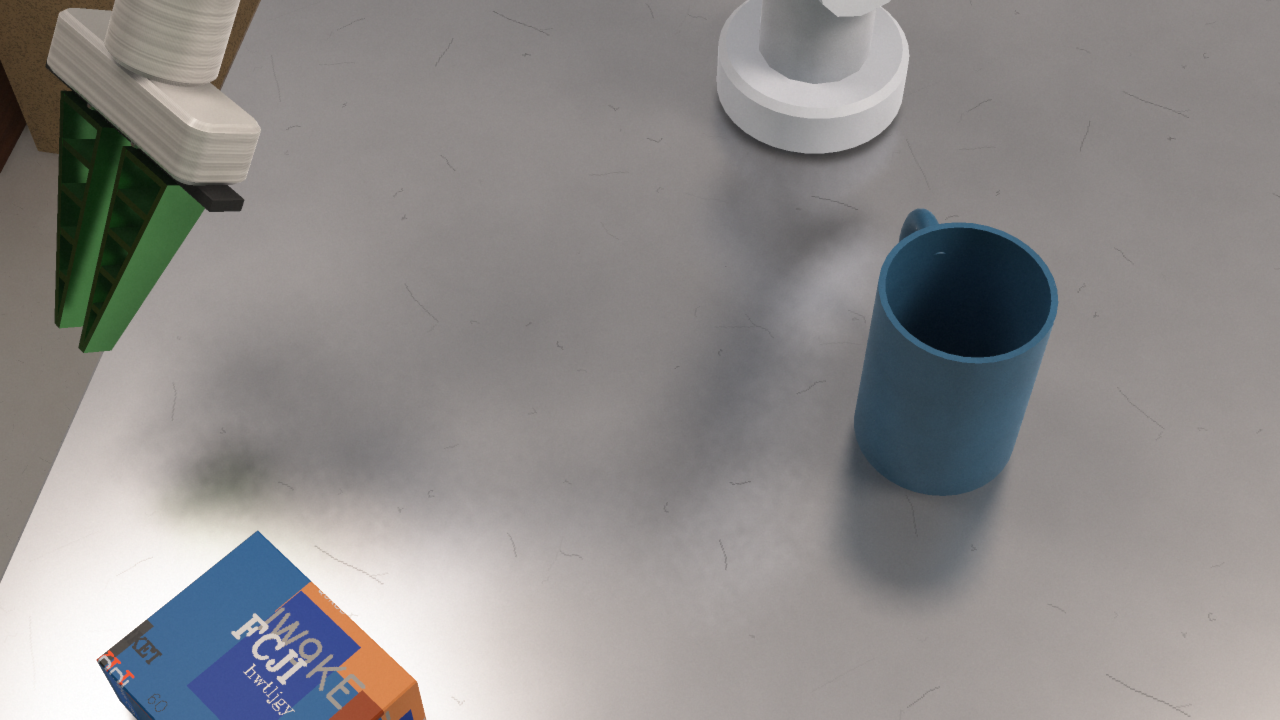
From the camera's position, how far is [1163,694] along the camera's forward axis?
0.76m

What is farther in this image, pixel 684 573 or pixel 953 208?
pixel 953 208

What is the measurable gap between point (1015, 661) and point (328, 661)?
0.980ft

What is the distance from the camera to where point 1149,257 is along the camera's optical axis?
2.962ft

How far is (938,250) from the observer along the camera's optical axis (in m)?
0.79

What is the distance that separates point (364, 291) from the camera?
35.03 inches

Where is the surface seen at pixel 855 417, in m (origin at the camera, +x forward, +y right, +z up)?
(0.836, 0.103, -0.028)

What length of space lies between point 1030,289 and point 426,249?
314mm

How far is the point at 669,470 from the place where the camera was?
827 millimetres

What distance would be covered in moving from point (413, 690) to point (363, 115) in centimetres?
36.8

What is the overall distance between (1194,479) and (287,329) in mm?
448

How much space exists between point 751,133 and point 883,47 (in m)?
0.09

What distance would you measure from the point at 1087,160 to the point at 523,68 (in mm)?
316

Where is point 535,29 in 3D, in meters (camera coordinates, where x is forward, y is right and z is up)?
(1.001, -0.060, 0.190)

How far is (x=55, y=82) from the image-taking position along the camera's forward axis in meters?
1.90

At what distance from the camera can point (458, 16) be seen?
100.7cm

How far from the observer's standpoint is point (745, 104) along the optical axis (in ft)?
3.06

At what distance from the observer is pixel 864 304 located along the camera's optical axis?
885mm

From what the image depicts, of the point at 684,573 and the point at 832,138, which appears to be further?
the point at 832,138

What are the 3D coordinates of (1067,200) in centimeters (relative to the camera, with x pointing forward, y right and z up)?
(92.6, 22.7, 8.5)
